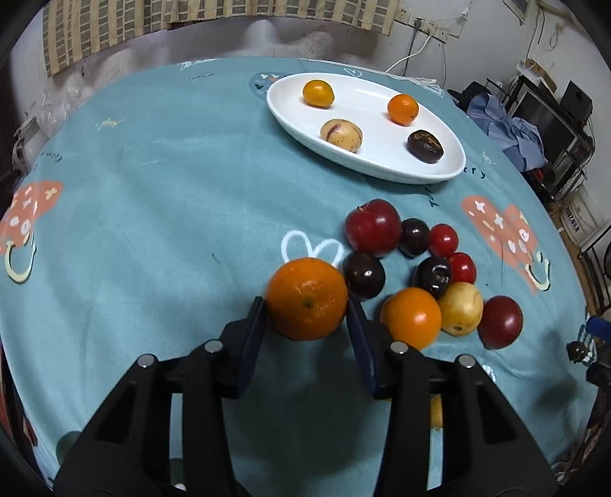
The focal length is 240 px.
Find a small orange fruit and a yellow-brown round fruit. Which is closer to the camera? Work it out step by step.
Small orange fruit: at (306, 299), depth ≈ 10.8 cm
Yellow-brown round fruit: at (342, 133), depth ≈ 19.9 cm
Compare the depths: 10.8 < 19.9
Closer to the camera: small orange fruit
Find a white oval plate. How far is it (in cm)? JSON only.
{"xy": [361, 101], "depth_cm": 30.9}
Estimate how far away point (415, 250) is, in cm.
16.0
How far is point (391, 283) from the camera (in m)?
0.156
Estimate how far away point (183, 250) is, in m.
0.143
